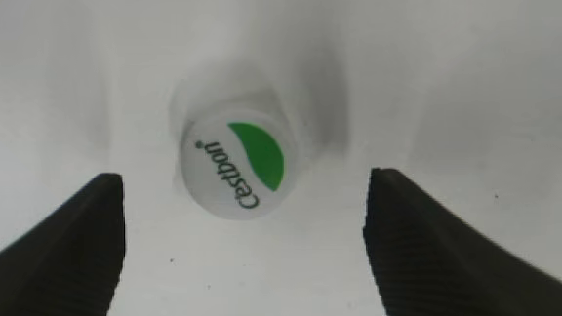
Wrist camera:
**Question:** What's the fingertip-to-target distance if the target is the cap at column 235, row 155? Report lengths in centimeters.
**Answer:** It's 1.5 centimeters.

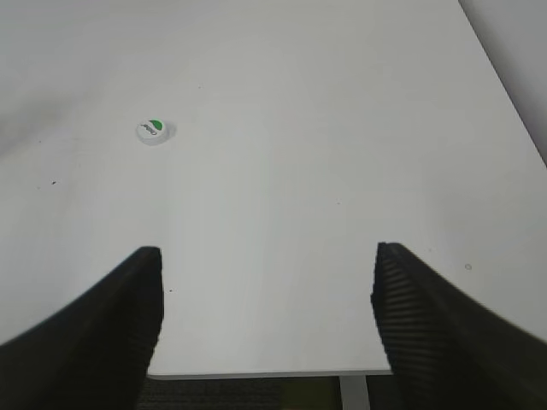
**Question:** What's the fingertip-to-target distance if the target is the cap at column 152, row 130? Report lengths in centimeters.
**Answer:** It's 36.7 centimeters.

